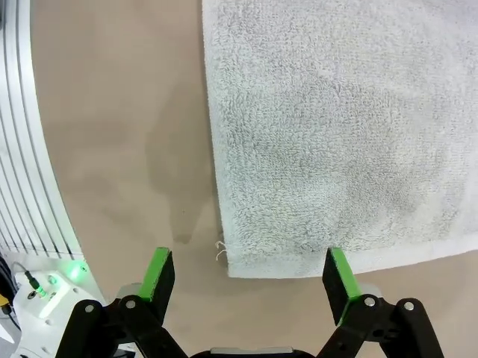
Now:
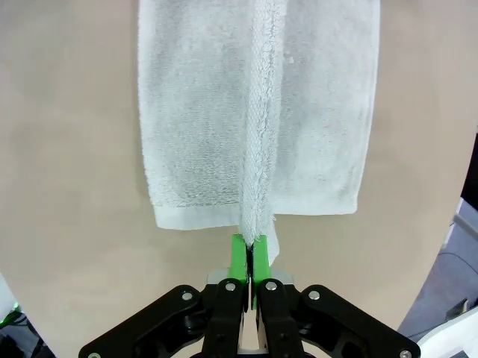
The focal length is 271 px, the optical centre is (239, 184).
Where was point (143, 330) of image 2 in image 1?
on the gripper
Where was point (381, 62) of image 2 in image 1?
out of view
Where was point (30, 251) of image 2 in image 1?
[211, 315]
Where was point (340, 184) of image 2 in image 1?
out of view
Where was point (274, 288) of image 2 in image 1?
on the gripper
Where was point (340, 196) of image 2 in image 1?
out of view
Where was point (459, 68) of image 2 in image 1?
out of view
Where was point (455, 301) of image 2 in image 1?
out of view
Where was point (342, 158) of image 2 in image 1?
out of view
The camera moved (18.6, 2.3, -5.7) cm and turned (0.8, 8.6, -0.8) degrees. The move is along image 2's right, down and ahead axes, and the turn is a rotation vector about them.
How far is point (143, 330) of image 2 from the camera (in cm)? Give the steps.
Match in image 1: it moves with the camera, so can't triangulate
Depth by eye ≈ 8.2 cm
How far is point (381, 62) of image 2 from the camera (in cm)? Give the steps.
Match in image 1: out of view, so can't triangulate
Depth by eye ≈ 18.8 cm
